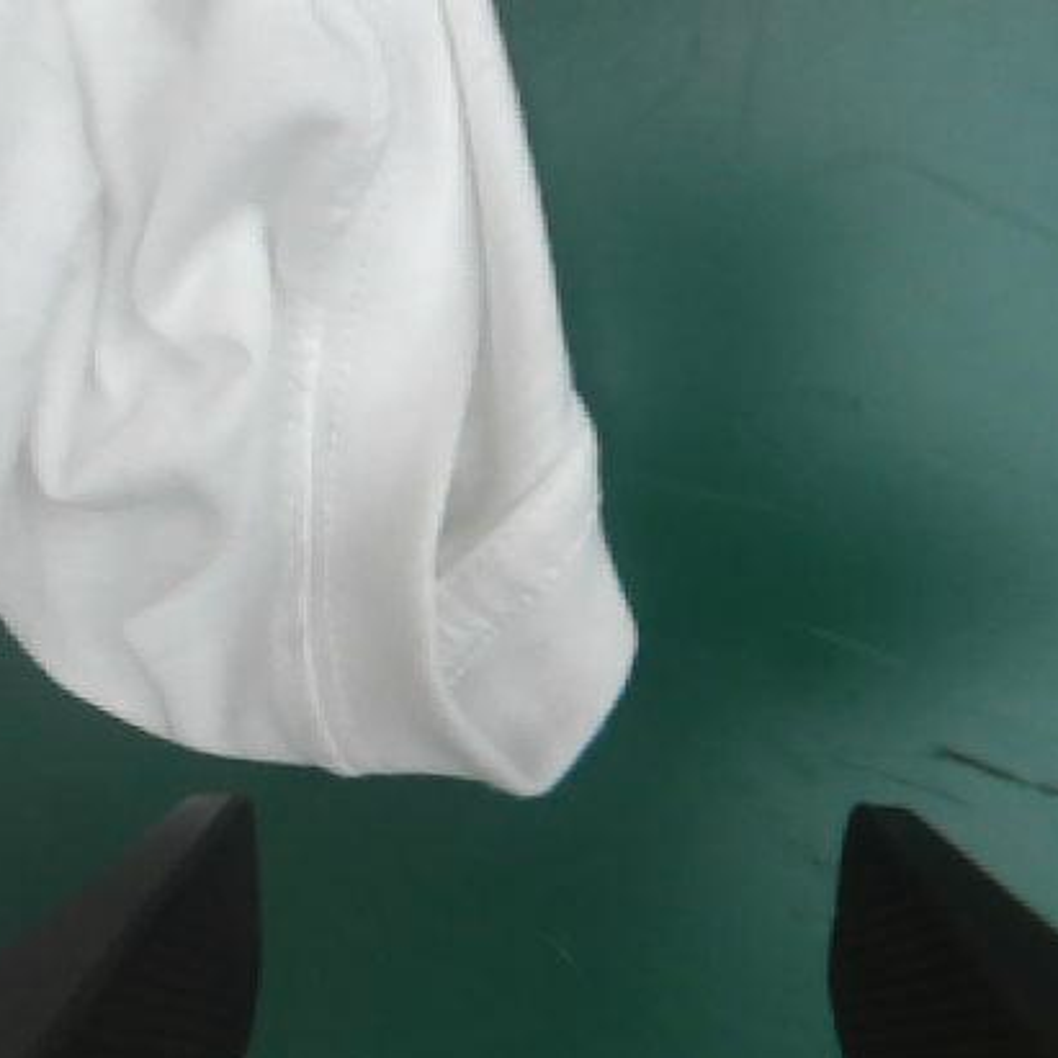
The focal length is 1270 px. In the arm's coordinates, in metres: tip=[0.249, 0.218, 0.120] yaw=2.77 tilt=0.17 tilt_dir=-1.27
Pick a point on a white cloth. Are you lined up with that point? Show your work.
White cloth: at (142, 310)
Going straight down, the gripper lands at: (569, 774)
Offset right in the picture ≈ -0.044 m
Offset up in the picture ≈ 0.054 m
Picture right, in the arm's axes = (cos(yaw), sin(yaw)) = (cos(2.77), sin(2.77)) = (-0.932, 0.363)
Picture up, in the arm's axes = (-sin(yaw), cos(yaw)) = (-0.363, -0.932)
Move = offset right × picture right + offset up × picture up = -0.044 × (-0.932, 0.363) + 0.054 × (-0.363, -0.932) = (0.021, -0.066) m
New position = tip + move = (0.249, 0.218) + (0.021, -0.066) = (0.270, 0.152) m
Length of the move = √(0.021² + (-0.066)²) = 0.069 m
Lined up (within 0.02 m)? 0.069 ≥ 0.02, so no
